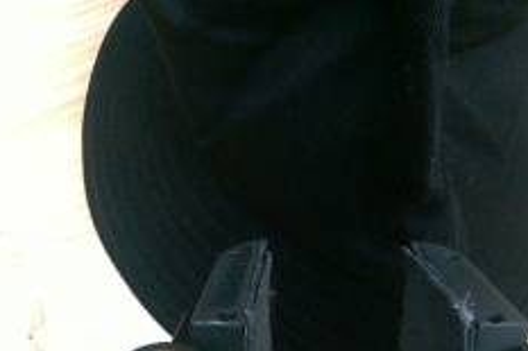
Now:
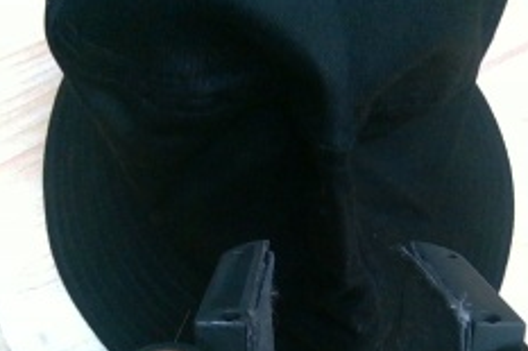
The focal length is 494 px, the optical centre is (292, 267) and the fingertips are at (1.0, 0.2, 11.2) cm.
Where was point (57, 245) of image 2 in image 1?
[94, 194]
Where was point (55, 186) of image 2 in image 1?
[96, 122]
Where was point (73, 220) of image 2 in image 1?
[112, 164]
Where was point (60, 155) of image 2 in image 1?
[105, 81]
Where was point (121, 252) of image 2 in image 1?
[161, 201]
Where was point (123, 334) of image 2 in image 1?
[158, 285]
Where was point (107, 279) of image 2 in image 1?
[145, 229]
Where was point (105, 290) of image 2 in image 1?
[142, 240]
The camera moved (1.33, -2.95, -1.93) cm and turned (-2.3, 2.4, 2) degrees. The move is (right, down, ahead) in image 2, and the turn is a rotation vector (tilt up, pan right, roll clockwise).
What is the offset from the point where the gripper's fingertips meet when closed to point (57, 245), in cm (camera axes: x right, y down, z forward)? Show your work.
Same point in image 1: (94, 194)
Lens distortion: small
With the camera's turn undone = (94, 194) rotated by (2.3, -2.4, -2) degrees = (65, 180)
Disparity in y = 180 - 245 = -65 px
Pixels from centre = 180 - 267 = -87 px
Depth = (focal length * move down - pixels from centre * move ahead) / disparity = (494 * (-2.95) - (-87) * (-1.93)) / (-65) = (-1457.3 - 167.91) / (-65) = -1625.21 / (-65) = 25.0 cm
Right of the camera = (x - centre x) * depth / focal length = (57 - 292) * 25.0 / 494 = -11.9 cm
Down from the camera = (y - centre y) * depth / focal length = (245 - 267) * 25.0 / 494 = -1.1 cm
From the fingertips = (right, down, depth) - fingertips = (-11.9, -1.1, 25.0) - (1.0, 0.2, 11.2) = (-12.9, -1.3, 13.8) cm
Would the fingertips close on that exact spot? no
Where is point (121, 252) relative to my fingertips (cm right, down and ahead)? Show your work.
Same point in image 1: (161, 201)
Lens distortion: small
With the camera's turn undone = (161, 201) rotated by (2.3, -2.4, -2) degrees = (135, 185)
Disparity in y = 185 - 252 = -67 px
Pixels from centre = 185 - 267 = -82 px
Depth = (focal length * move down - pixels from centre * move ahead) / disparity = (494 * (-2.95) - (-82) * (-1.93)) / (-67) = (-1457.3 - 158.26) / (-67) = -1615.56 / (-67) = 24.1 cm
Right of the camera = (x - centre x) * depth / focal length = (121 - 292) * 24.1 / 494 = -8.3 cm
Down from the camera = (y - centre y) * depth / focal length = (252 - 267) * 24.1 / 494 = -0.7 cm
From the fingertips = (right, down, depth) - fingertips = (-8.3, -0.7, 24.1) - (1.0, 0.2, 11.2) = (-9.3, -0.9, 12.9) cm
Would the fingertips close on that exact spot? no
